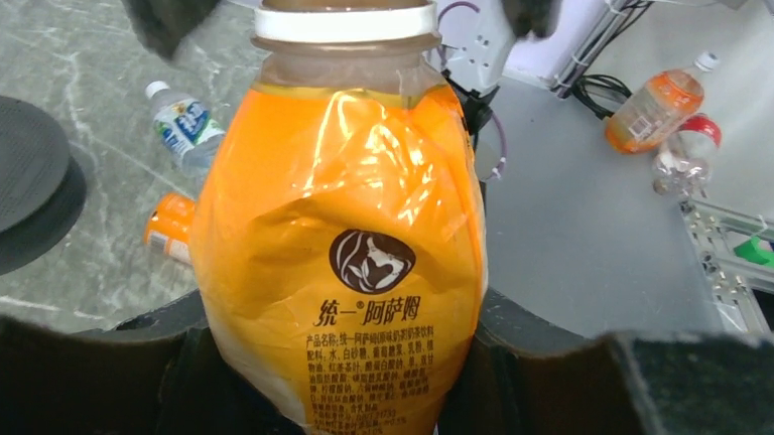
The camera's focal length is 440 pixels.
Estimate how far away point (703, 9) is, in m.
0.90
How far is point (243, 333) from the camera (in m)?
0.07
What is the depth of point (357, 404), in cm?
6.8
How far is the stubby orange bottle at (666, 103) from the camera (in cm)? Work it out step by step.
Physical size ≈ 9.1 cm
Endpoints: (647, 81), (682, 122)
Size in pixels = √((682 − 647)² + (122 − 81)²) = 54 px
Distance = focal length × physical size / size in pixels = 440 × 9.1 / 54 = 74.1 cm
